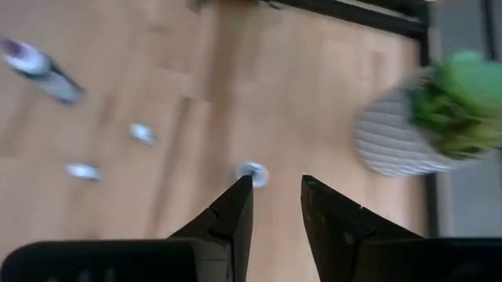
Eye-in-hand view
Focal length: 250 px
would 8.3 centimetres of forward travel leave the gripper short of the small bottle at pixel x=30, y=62 Yes
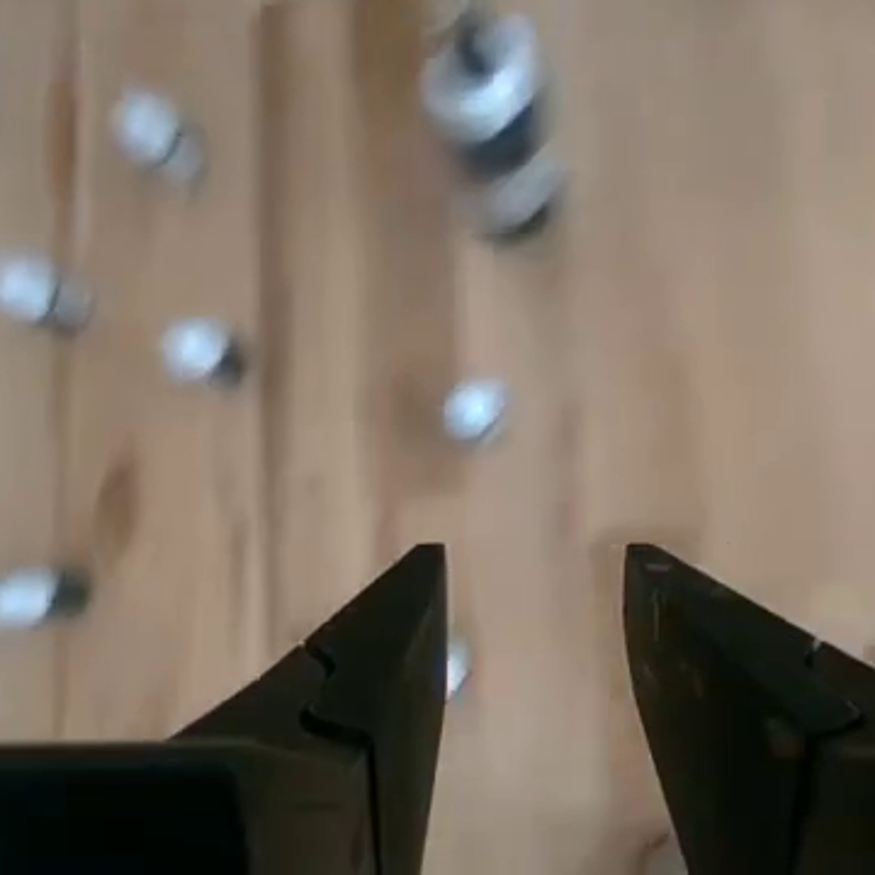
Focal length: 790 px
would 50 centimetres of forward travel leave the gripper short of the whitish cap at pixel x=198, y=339 No
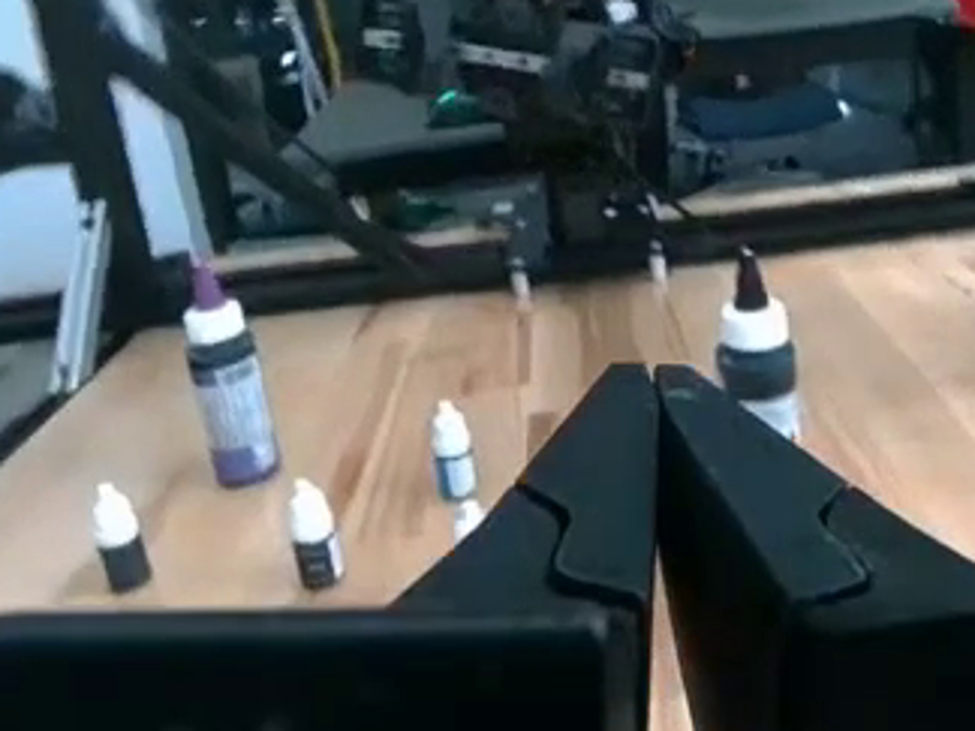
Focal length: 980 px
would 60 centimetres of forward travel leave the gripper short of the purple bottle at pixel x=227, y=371 No
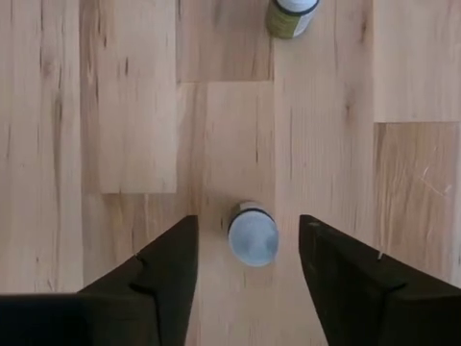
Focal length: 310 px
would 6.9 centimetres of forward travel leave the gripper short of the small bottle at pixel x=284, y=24 No
